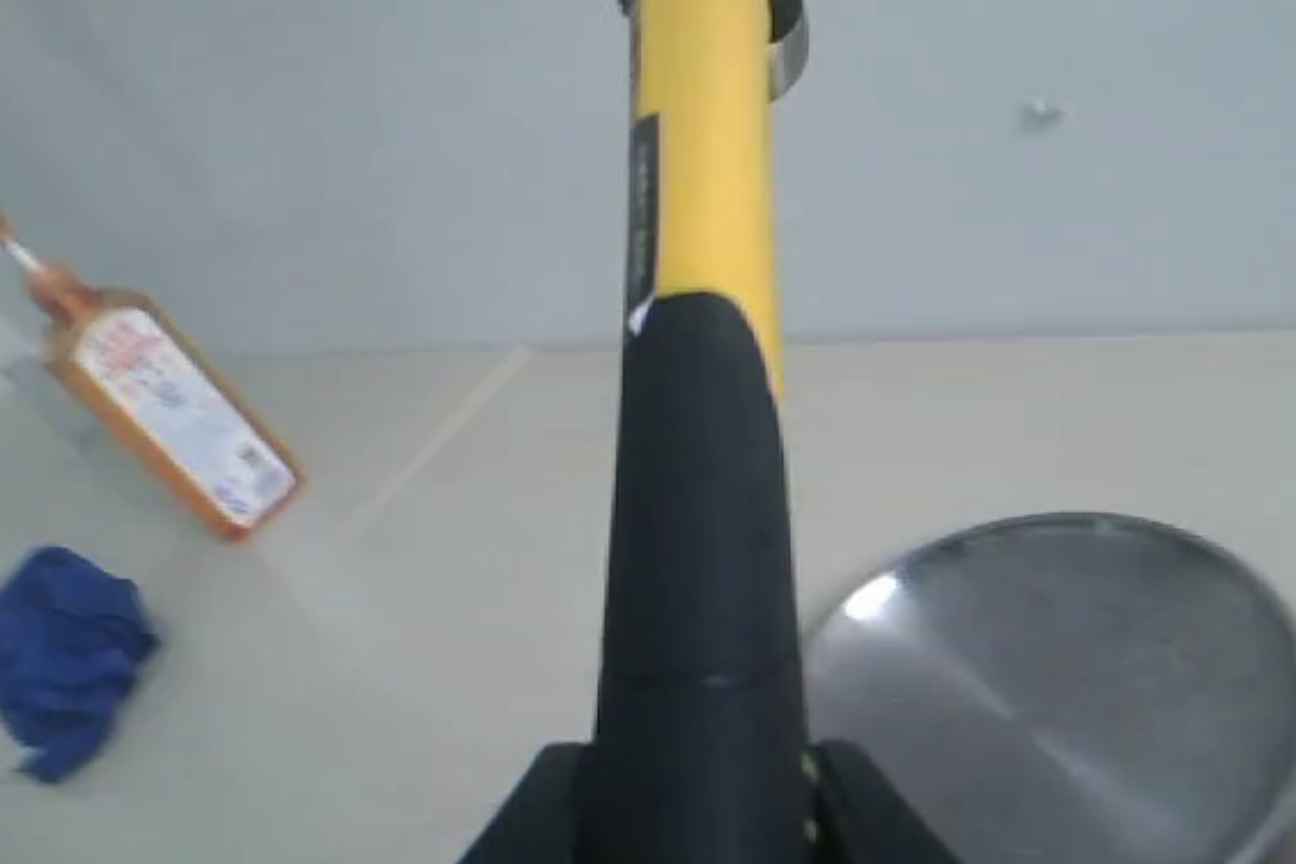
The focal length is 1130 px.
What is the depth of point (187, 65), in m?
1.009
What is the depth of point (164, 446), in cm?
90.7
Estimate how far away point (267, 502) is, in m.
0.966
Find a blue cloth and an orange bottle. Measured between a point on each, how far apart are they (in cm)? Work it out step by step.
Blue cloth: pixel (65, 637), depth ~ 83.3 cm
Orange bottle: pixel (118, 350), depth ~ 88.0 cm
Gap across the image ~ 21.6 cm
Depth gap = 88.0 - 83.3 = 4.7 cm
Distance = sqrt(gap across the image**2 + depth gap**2) = sqrt(21.6**2 + 4.7**2) = 22.1 cm
